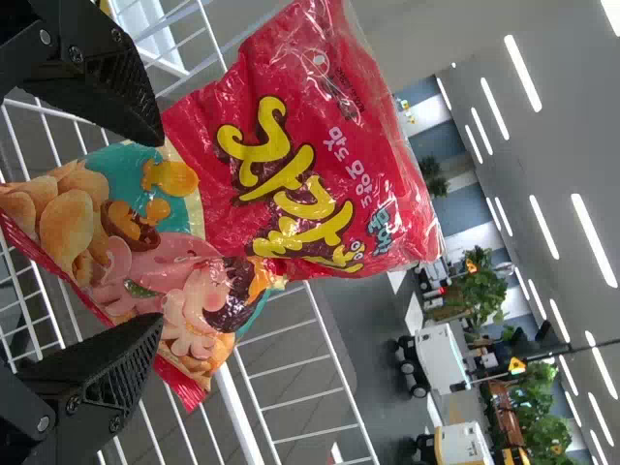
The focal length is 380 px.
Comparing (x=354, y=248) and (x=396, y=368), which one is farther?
(x=396, y=368)

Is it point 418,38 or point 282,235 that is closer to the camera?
point 282,235

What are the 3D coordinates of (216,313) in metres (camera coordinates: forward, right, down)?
(0.211, -0.051, 0.047)

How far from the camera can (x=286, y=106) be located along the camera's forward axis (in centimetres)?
18.8

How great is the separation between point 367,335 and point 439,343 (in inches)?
36.08

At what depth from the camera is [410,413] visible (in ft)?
13.872

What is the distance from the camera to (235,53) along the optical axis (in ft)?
4.504

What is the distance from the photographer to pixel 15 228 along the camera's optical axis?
19.3 centimetres

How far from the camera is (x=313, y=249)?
0.192 metres

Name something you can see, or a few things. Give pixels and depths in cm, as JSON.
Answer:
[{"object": "snack bag", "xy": [291, 173], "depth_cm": 19.1}]

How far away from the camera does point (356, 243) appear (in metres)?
0.200

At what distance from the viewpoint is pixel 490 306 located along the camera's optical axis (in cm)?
757.8

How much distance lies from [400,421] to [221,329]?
4.212 m

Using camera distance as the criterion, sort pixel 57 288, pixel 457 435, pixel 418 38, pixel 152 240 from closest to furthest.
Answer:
pixel 152 240 < pixel 57 288 < pixel 418 38 < pixel 457 435

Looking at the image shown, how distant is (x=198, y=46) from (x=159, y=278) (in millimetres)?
1504

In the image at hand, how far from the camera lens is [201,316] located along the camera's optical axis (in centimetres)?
20.9

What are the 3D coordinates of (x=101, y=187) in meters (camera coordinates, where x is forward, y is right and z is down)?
(0.188, -0.103, -0.020)

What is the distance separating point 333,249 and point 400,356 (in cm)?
493.2
